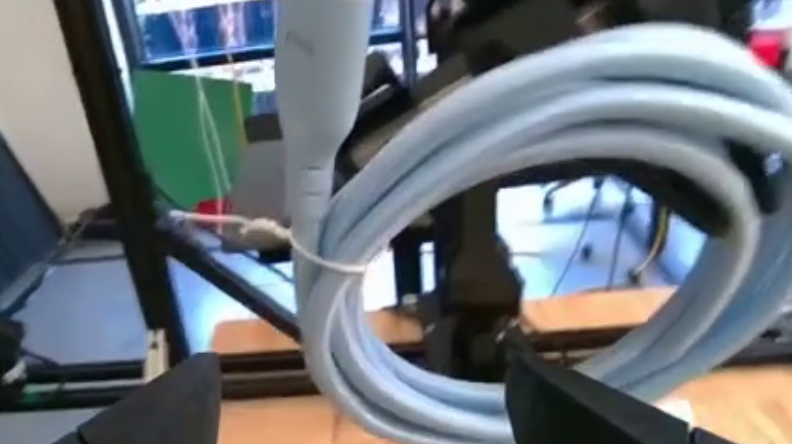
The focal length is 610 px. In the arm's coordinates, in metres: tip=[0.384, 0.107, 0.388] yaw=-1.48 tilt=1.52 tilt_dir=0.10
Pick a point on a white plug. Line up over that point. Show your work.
White plug: pixel (314, 47)
Where the gripper would land: below the picture
Gap right in the picture ≈ -0.003 m
Gap up in the picture ≈ 0.024 m
Picture right, in the arm's axes = (cos(yaw), sin(yaw)) = (cos(-1.48), sin(-1.48)) = (0.091, -0.996)
Picture up, in the arm's axes = (-sin(yaw), cos(yaw)) = (0.996, 0.091)
Move = gap right × picture right + gap up × picture up = -0.003 × (0.091, -0.996) + 0.024 × (0.996, 0.091) = (0.024, 0.005) m
New position = tip + move = (0.384, 0.107) + (0.024, 0.005) = (0.408, 0.112) m
Length of the move = √(0.024² + 0.005²) = 0.025 m
Already lined up (within 0.02 m)? 0.025 ≥ 0.02, so no
